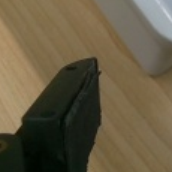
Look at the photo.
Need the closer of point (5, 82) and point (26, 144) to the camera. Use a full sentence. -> Point (5, 82) and point (26, 144) differ in depth, and the closer of them is point (26, 144).
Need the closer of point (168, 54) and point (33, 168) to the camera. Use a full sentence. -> Point (168, 54) and point (33, 168) differ in depth, and the closer of them is point (33, 168).
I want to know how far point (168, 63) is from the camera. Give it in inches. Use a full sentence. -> As far as I can tell, point (168, 63) is 6.8 inches from the camera.
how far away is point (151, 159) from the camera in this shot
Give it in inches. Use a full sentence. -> From the lens, point (151, 159) is about 7.0 inches away.
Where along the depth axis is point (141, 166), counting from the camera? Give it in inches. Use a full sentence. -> The estimated depth of point (141, 166) from the camera is 7.0 inches.
